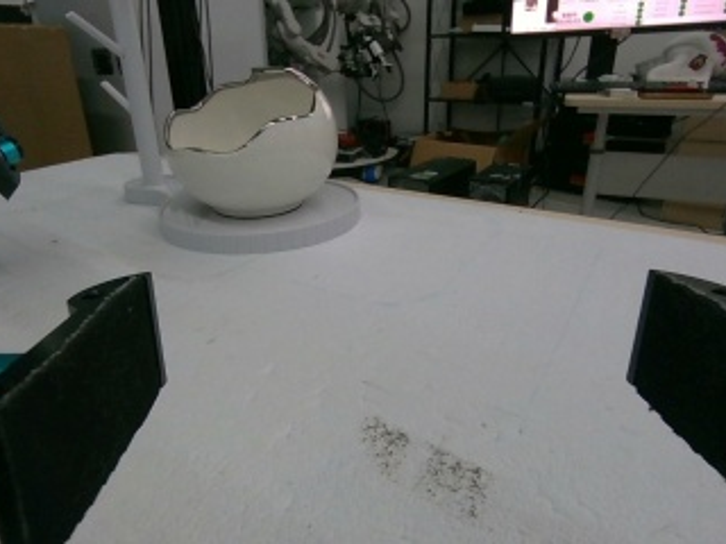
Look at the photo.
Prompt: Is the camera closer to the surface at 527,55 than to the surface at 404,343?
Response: No.

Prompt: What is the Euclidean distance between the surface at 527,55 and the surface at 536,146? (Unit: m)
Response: 0.63 m.

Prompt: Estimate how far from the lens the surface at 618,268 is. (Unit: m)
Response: 0.31 m.

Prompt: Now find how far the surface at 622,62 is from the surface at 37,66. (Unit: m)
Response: 1.79 m.

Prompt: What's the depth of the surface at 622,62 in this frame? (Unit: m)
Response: 1.69 m.

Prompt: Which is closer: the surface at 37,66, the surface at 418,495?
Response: The surface at 418,495.

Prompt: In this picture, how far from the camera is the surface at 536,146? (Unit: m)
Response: 2.39 m.

